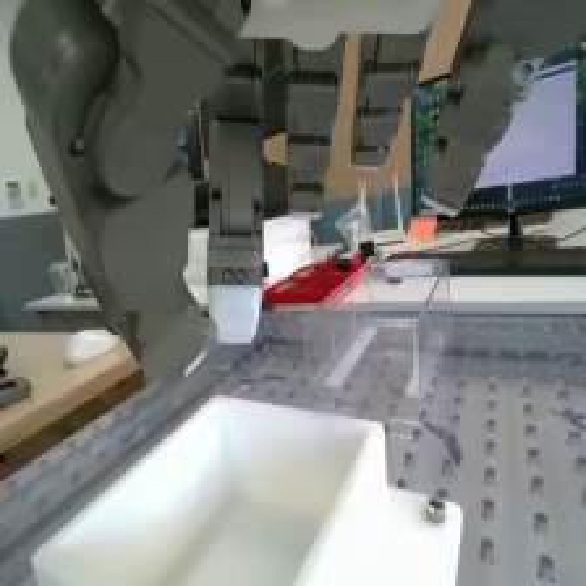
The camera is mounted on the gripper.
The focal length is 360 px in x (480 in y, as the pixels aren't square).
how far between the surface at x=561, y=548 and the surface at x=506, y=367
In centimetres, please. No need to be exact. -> 17 cm
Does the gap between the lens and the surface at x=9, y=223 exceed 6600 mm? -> No
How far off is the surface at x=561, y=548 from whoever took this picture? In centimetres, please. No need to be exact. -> 17 cm
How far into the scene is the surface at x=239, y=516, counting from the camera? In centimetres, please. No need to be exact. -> 20 cm
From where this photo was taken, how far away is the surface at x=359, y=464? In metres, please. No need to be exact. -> 0.15 m
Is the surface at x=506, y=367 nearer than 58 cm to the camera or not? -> Yes
